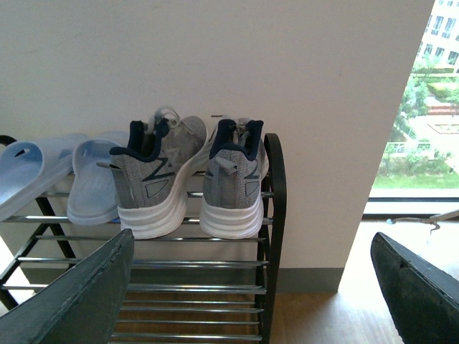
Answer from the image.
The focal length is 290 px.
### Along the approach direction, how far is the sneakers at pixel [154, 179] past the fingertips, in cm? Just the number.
21.2

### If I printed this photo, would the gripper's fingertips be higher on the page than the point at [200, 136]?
no

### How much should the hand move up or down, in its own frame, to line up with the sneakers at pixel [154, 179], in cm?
down: 10.2

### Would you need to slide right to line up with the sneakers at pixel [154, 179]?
no

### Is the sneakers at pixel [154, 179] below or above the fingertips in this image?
above

